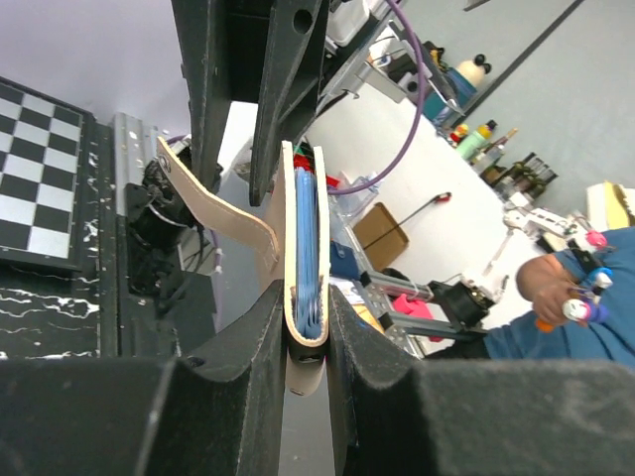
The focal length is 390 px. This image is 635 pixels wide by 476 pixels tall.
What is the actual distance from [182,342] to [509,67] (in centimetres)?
289.0

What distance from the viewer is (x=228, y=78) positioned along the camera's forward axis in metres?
0.209

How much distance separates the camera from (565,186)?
7.296 ft

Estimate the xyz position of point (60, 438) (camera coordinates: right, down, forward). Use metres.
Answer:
(-0.019, 0.015, 0.029)

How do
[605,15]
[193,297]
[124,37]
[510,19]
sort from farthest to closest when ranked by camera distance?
1. [510,19]
2. [605,15]
3. [124,37]
4. [193,297]

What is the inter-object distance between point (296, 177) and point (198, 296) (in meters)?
0.425

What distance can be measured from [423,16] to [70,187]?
328.8 cm

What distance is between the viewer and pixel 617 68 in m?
2.202

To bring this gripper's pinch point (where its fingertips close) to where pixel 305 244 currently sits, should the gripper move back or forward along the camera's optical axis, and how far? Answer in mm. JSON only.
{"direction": "back", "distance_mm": 24}

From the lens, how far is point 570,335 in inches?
31.60

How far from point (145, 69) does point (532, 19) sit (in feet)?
9.280

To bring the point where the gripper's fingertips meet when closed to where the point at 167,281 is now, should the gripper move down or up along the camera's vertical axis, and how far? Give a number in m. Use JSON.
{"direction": "down", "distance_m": 0.033}

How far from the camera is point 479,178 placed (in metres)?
2.368

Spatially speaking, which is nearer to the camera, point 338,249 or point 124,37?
point 124,37

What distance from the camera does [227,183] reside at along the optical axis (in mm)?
745

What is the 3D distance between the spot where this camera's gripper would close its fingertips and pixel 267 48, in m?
0.105

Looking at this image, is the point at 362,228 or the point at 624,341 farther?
the point at 362,228

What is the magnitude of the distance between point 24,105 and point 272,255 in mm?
566

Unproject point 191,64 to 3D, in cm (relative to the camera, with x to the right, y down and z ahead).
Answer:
(-5.2, -7.7, 16.8)

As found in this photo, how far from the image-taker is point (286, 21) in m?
0.163

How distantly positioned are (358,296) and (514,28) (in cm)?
269.6

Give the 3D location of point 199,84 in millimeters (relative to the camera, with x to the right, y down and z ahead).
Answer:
(-48, -68, 169)

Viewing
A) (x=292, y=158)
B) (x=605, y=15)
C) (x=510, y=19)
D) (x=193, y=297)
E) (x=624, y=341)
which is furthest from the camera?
(x=510, y=19)

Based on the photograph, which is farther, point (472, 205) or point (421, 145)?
point (421, 145)

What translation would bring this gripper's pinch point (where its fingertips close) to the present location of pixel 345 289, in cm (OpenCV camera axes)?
(7.3, 7.8, 63.3)

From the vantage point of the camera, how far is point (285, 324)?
0.114 m

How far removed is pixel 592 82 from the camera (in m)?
2.267
